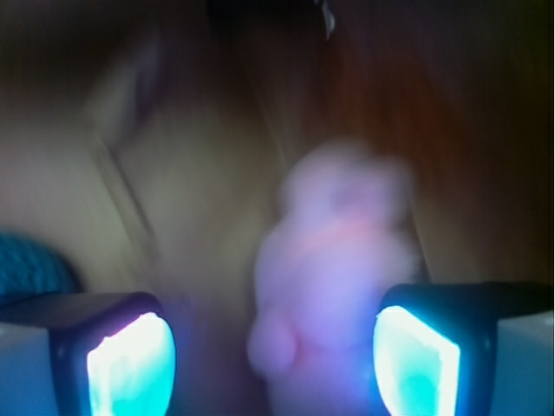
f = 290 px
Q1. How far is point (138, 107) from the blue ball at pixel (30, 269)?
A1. ~2.2 inches.

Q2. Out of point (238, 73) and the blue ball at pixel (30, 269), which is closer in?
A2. The blue ball at pixel (30, 269).

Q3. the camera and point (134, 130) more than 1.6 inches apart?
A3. Yes.

